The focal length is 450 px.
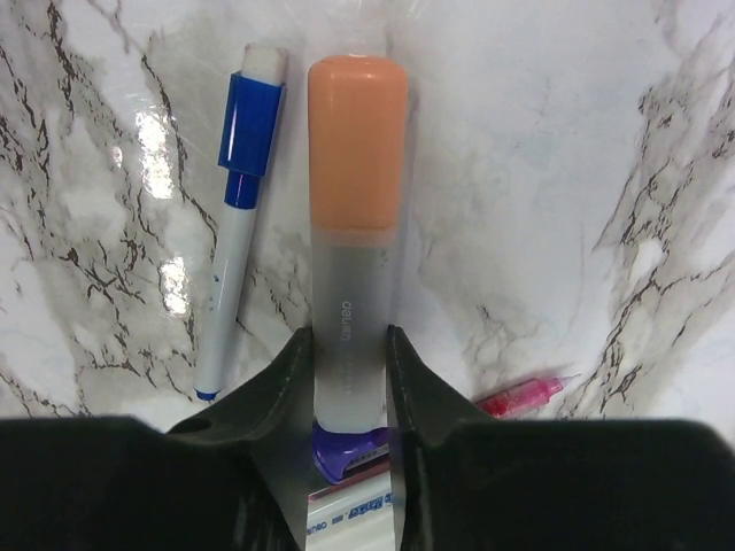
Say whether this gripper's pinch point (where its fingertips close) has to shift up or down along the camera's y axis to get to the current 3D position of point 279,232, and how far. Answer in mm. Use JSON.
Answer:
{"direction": "up", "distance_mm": 33}

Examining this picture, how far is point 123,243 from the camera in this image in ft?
0.438

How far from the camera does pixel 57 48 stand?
0.110 m

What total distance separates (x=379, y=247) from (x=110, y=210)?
0.078 meters

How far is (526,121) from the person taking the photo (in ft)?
0.411

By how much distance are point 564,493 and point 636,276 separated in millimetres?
143

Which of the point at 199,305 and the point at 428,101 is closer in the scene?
the point at 428,101

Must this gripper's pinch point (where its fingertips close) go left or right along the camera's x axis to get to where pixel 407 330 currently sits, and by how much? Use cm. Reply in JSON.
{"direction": "right", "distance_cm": 1.8}

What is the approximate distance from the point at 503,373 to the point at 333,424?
0.211 ft

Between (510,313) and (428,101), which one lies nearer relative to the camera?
(428,101)

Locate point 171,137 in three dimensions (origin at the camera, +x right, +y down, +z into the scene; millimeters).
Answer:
(-54, -38, 121)

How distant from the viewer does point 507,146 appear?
12.8 centimetres

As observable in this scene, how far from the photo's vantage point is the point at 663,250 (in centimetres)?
14.7

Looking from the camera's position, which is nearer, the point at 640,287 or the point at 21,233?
the point at 21,233

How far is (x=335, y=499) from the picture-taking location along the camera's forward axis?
17.7 centimetres

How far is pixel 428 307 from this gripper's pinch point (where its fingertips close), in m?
0.027

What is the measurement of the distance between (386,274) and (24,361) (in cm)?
12.6

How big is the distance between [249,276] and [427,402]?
0.257ft

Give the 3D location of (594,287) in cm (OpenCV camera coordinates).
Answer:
(7.6, 0.3, 15.1)

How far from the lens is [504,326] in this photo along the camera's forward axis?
0.156m

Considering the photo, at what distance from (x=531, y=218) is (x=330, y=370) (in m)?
0.078

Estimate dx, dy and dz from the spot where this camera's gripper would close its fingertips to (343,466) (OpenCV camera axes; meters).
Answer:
(-0.004, 0.049, 0.015)

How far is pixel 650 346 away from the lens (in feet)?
0.540

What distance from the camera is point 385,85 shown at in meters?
0.101

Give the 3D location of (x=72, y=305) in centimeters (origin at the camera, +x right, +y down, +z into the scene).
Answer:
(-9.4, 0.9, 14.2)
